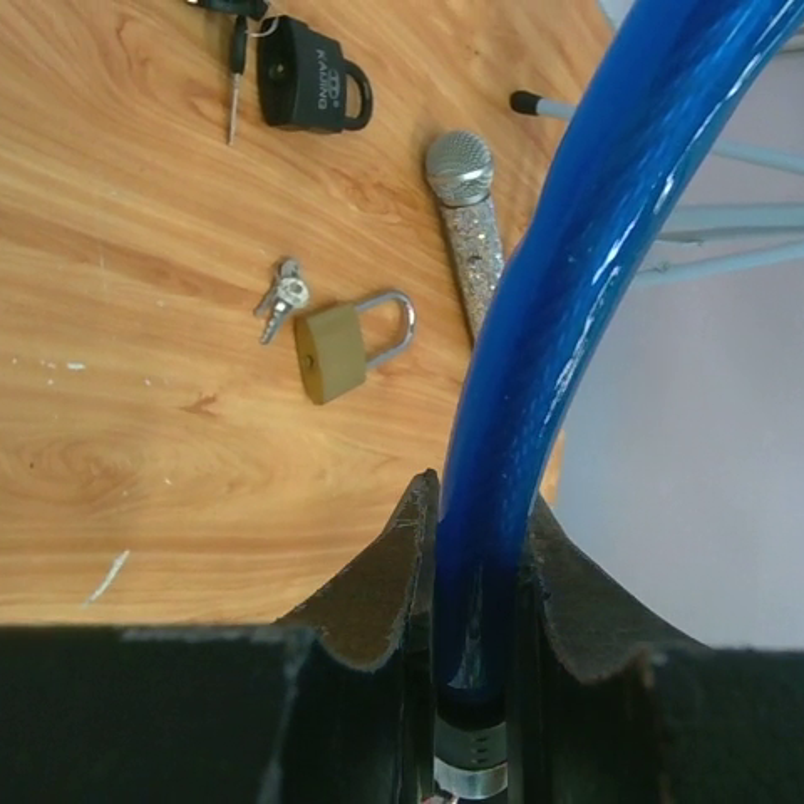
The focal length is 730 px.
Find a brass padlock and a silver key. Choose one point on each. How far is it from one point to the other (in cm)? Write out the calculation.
Brass padlock: pixel (335, 360), depth ≈ 46.0 cm
Silver key: pixel (285, 300), depth ≈ 43.2 cm
Gap across the image ≈ 4.2 cm
Depth gap = 46.0 - 43.2 = 2.8 cm
Distance = √(gap across the image² + depth gap²) = √(4.2² + 2.8²) = 5.0 cm
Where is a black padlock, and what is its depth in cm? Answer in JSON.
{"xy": [305, 71], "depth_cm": 39.5}
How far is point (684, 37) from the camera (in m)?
0.069
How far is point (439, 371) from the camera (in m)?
0.597
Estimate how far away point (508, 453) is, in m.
0.087
